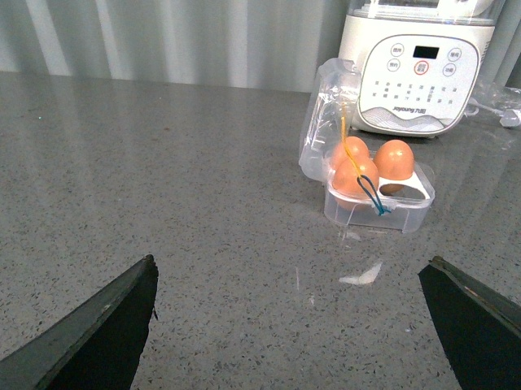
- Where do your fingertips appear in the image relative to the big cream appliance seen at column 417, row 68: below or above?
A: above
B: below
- B
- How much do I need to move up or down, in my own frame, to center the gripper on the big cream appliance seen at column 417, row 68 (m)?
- up by 0.004 m
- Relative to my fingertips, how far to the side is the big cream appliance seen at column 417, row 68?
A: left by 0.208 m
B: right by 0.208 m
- B
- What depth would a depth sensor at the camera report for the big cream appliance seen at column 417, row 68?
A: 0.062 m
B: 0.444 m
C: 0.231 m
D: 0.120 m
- B
